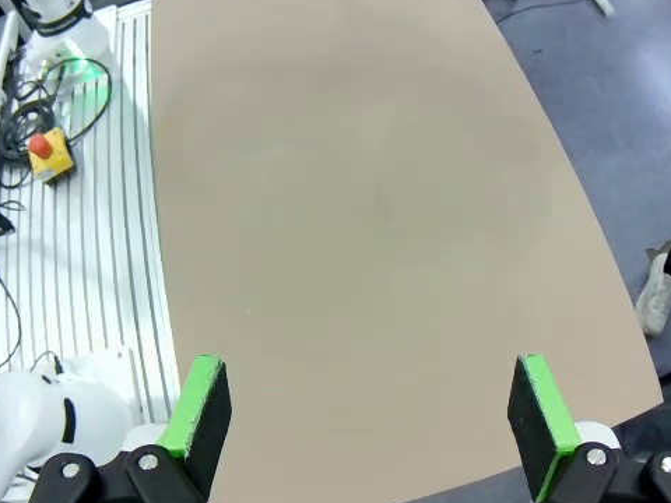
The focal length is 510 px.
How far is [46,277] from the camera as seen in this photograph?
32.06 inches

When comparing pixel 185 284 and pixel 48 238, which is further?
pixel 48 238

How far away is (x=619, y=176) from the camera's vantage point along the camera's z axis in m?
1.671

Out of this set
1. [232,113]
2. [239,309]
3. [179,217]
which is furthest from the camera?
[232,113]

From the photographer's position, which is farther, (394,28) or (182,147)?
(394,28)

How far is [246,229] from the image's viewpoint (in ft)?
2.210

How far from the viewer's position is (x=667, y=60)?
188.6cm

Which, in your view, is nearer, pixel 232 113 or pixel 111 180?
pixel 232 113

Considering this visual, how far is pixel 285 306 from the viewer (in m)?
0.632

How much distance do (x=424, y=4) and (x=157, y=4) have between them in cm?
50.6

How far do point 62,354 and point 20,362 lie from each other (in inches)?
3.70

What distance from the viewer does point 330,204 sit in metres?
0.682

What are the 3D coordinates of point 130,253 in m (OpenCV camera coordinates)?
(-0.351, 0.005, 0.822)

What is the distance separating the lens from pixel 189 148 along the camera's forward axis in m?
0.728

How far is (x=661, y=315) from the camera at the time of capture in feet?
4.624

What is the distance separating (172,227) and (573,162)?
152.5 cm

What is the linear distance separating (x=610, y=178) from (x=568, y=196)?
48.04 inches

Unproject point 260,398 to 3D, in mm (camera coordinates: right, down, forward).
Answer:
(-91, 178, 591)

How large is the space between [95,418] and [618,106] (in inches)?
80.97

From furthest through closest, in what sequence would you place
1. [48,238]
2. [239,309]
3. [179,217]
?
1. [48,238]
2. [179,217]
3. [239,309]

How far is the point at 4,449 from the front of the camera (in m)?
0.409

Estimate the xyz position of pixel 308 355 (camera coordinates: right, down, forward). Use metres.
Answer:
(-0.033, 0.127, 0.608)

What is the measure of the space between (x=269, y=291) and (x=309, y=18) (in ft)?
1.597
